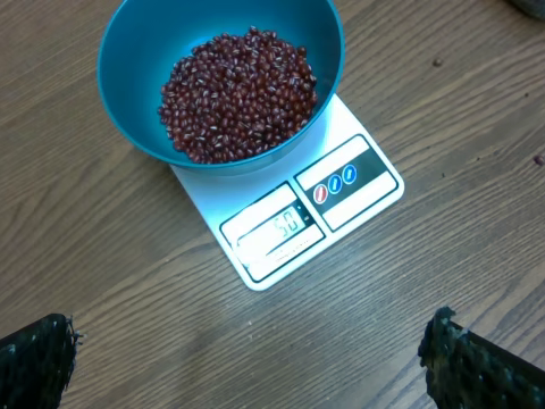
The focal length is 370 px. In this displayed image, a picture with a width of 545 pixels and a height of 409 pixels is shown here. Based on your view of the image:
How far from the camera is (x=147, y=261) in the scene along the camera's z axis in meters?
0.313

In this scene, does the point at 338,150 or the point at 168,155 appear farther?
the point at 338,150

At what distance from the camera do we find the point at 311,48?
11.34 inches

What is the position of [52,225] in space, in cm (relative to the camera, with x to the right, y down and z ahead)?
(-20.2, 1.9, 32.7)

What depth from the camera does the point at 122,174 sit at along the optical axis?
1.106ft

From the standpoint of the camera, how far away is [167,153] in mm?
283

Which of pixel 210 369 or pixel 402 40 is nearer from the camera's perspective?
pixel 210 369

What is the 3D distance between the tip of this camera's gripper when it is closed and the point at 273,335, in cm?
21.0

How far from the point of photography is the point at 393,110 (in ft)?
1.111

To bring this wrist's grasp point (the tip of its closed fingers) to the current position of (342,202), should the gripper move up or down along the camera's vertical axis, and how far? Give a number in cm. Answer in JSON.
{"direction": "up", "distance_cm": 3.5}

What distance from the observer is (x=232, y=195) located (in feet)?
0.991

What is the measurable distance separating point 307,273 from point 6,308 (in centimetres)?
26.4

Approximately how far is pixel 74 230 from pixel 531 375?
343 mm

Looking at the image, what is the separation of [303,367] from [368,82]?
256 millimetres

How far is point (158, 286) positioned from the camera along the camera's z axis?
0.307m

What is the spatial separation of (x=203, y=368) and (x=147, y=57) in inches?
9.93

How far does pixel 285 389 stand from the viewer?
11.10 inches

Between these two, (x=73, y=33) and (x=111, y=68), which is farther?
(x=73, y=33)

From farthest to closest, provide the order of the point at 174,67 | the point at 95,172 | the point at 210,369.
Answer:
the point at 95,172, the point at 174,67, the point at 210,369

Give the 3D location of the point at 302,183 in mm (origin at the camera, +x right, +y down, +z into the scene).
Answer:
(24, -17, 303)

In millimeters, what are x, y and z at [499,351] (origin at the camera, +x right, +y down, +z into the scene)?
(45, 30, 76)

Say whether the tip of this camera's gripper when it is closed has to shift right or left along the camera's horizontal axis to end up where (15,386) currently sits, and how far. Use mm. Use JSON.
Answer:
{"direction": "left", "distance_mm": 46}

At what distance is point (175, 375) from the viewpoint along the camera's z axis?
288mm

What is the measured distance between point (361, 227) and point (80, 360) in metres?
0.258

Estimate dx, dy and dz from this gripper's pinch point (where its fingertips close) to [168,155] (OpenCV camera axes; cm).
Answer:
(-7.5, -7.2, 18.8)

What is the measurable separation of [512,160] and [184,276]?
29.4 centimetres

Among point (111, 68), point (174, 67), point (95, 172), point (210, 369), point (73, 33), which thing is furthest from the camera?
point (73, 33)
